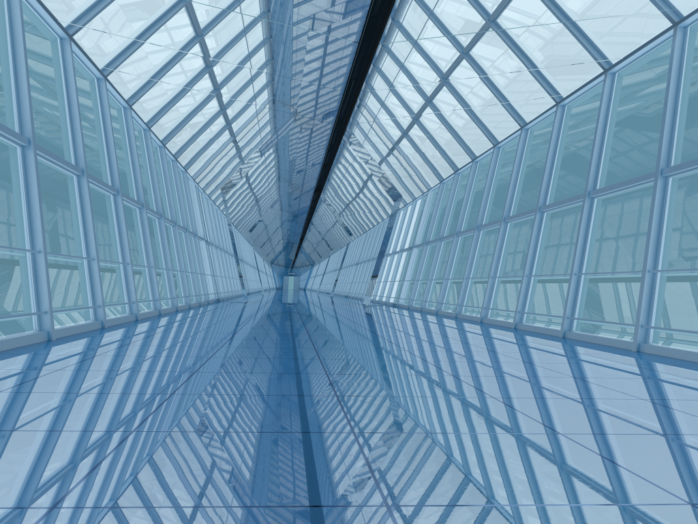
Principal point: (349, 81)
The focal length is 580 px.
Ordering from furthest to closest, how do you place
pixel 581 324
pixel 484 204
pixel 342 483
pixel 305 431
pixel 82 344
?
pixel 581 324
pixel 484 204
pixel 82 344
pixel 305 431
pixel 342 483

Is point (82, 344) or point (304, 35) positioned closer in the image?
point (82, 344)

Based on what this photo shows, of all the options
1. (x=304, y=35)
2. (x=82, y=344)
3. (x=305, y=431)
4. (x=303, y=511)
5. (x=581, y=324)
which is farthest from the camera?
(x=581, y=324)

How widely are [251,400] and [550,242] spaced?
101 feet

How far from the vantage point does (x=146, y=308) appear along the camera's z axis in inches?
866

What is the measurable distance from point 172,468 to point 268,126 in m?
10.2

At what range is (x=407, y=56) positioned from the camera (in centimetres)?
796

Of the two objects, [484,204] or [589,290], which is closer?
[484,204]

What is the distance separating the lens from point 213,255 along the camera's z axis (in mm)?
22427

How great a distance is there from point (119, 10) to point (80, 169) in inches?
105

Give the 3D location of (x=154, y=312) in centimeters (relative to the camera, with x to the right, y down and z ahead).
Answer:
(-392, 465, 1162)

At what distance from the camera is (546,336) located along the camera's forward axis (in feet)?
29.4

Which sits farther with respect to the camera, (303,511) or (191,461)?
(191,461)

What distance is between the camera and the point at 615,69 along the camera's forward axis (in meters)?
10.3

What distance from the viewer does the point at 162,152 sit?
17.1 metres

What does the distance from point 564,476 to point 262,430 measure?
4.38 feet

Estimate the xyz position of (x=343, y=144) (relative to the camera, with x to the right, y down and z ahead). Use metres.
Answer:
(-0.13, 1.36, 12.60)

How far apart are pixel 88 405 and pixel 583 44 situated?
785 centimetres

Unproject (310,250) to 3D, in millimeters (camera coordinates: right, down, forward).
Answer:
(-3610, 15802, 54093)

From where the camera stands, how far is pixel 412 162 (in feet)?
54.0

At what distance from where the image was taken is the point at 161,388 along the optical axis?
3.70 meters

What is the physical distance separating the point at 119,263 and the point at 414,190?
14370mm

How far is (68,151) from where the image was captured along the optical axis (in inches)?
1121
